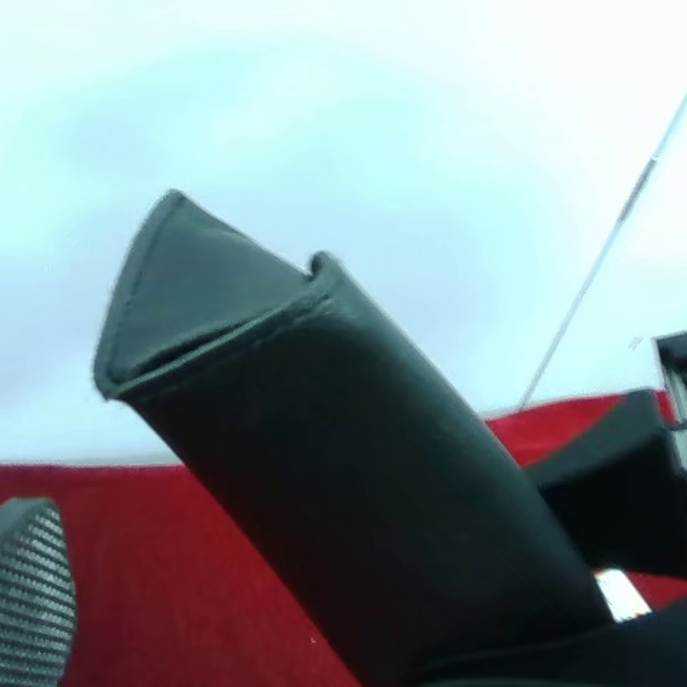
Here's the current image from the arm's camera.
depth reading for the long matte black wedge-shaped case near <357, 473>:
177 mm
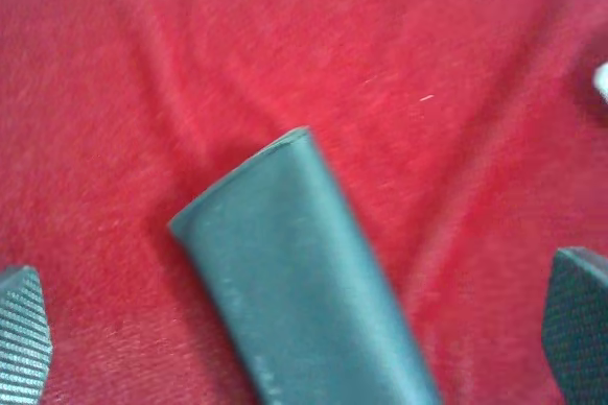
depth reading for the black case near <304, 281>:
244 mm
